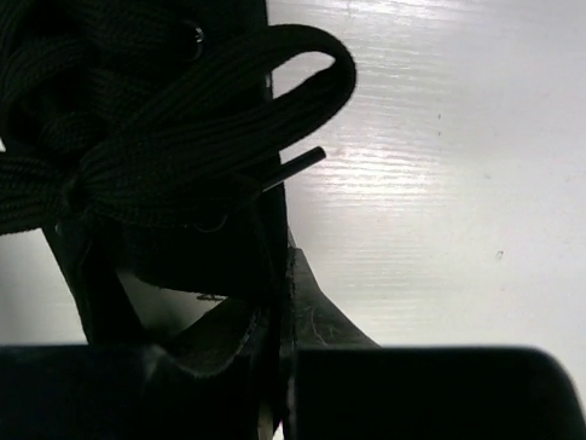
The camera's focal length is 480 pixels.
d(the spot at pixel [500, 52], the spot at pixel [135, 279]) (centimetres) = 17
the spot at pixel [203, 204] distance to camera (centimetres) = 10
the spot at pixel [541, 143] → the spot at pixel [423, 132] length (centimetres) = 6
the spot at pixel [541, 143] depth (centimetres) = 22
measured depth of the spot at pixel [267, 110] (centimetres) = 10
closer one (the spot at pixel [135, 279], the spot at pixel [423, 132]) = spot at pixel [135, 279]
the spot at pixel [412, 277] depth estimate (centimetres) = 24
